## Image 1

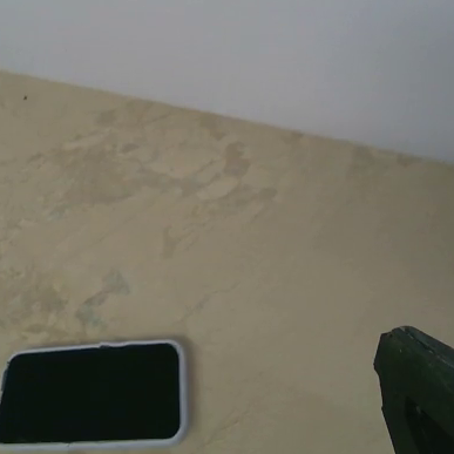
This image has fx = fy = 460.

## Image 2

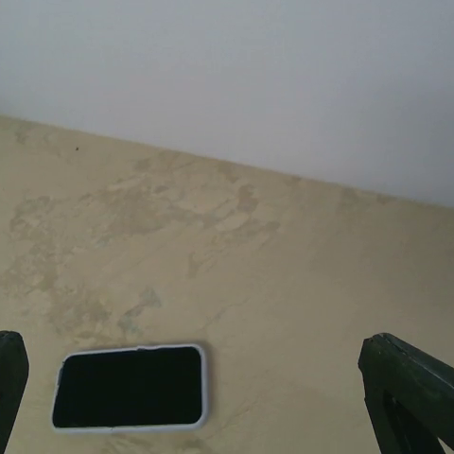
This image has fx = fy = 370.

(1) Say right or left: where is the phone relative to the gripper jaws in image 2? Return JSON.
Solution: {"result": "left"}
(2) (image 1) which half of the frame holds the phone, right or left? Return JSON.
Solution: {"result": "left"}
